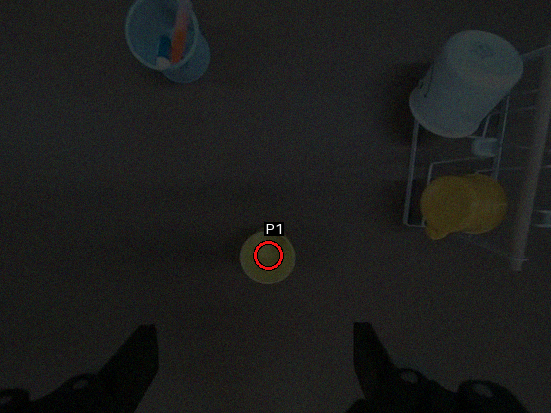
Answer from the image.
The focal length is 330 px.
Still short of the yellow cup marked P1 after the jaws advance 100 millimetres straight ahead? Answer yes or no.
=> yes
